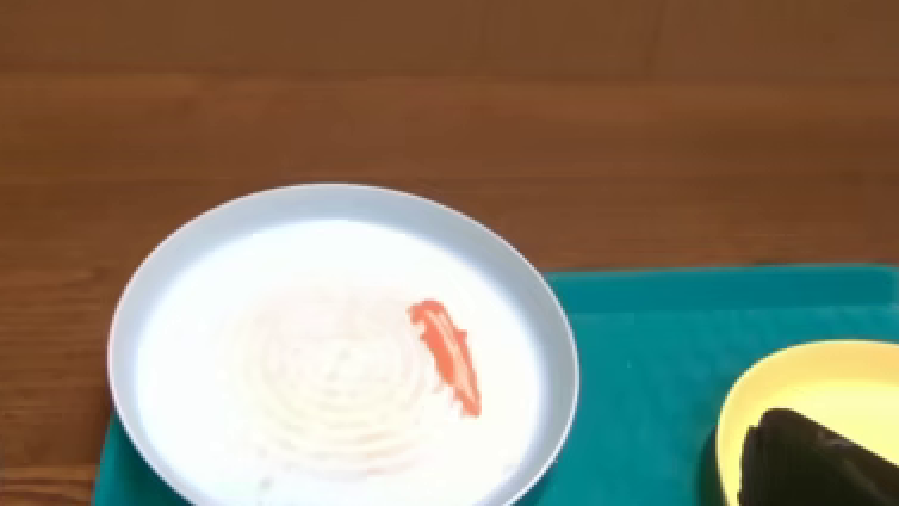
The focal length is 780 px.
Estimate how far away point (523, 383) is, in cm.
31.2
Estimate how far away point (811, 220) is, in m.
0.465
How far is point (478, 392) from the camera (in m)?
0.311
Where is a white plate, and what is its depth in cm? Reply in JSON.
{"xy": [349, 440], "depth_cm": 29.1}
